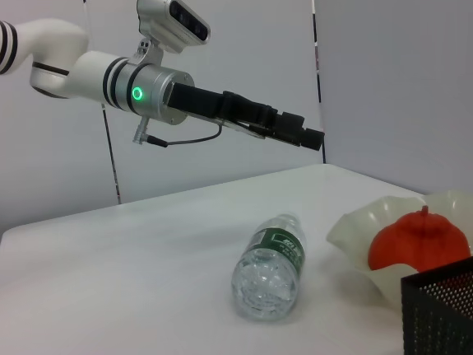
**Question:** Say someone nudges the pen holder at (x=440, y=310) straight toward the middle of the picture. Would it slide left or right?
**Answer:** left

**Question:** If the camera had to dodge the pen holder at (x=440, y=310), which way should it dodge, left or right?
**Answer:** left

